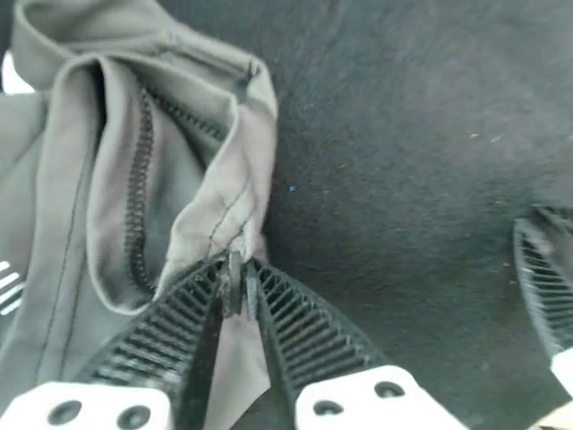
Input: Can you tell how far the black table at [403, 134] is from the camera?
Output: 7.1 inches
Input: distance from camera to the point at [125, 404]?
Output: 2.9 inches
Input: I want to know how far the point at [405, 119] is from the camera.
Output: 7.0 inches
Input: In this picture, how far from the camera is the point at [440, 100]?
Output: 6.9 inches
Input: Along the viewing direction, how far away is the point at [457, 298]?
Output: 7.4 inches
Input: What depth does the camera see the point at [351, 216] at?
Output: 7.4 inches
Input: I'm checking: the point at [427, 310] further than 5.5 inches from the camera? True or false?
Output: true
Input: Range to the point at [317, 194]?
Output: 7.4 inches
